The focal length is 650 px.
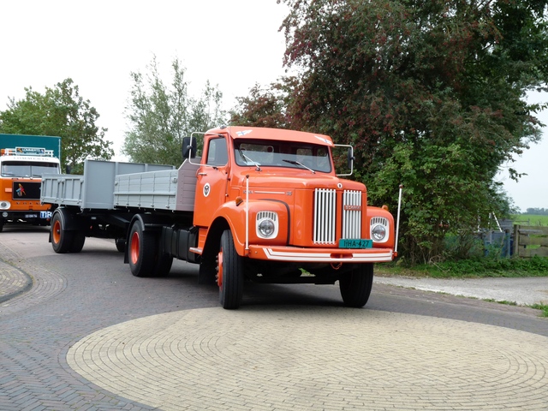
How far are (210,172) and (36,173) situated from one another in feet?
60.5

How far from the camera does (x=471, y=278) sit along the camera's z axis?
1519cm

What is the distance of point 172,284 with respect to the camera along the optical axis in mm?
12359

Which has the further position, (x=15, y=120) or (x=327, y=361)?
(x=15, y=120)

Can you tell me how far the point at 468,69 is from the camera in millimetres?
18453

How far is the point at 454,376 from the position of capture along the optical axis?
5977 millimetres

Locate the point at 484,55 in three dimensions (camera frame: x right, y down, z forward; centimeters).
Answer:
(592, -423, 1819)

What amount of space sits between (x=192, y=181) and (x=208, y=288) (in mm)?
2057

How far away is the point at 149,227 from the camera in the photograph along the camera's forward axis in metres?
12.8

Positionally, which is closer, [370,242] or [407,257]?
[370,242]

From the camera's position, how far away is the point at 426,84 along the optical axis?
17.3 metres

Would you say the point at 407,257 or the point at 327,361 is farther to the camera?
the point at 407,257

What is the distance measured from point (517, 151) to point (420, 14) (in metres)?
4.47

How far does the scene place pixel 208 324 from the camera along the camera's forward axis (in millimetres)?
8148

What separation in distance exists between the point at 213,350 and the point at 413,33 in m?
11.8

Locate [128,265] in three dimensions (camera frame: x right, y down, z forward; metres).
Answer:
(-3.46, 1.43, 15.30)

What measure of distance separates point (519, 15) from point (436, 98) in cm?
469

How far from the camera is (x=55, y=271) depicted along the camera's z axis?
13.7 metres

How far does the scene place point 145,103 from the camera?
34.9 m

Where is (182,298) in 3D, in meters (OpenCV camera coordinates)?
(-1.49, 1.52, 10.58)

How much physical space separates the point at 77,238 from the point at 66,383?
1276 centimetres

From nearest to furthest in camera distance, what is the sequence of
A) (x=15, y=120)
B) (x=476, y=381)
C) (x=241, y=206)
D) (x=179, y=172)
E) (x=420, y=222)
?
(x=476, y=381)
(x=241, y=206)
(x=179, y=172)
(x=420, y=222)
(x=15, y=120)

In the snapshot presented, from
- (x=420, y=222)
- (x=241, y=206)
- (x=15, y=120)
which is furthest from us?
(x=15, y=120)
